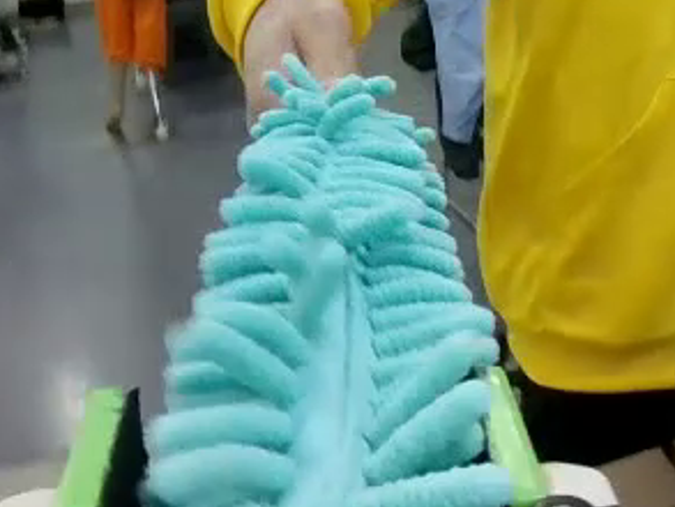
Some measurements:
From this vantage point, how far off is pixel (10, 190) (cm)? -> I'd estimate 358.9 cm.
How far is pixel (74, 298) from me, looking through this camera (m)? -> The camera is 2.717 m from pixel (74, 298).
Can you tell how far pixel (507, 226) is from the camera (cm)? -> The camera is 76.2 cm from pixel (507, 226).
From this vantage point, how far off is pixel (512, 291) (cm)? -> About 78.6 cm.
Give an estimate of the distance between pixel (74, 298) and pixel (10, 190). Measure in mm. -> Around 1150 mm.
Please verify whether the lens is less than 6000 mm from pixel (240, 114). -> Yes.
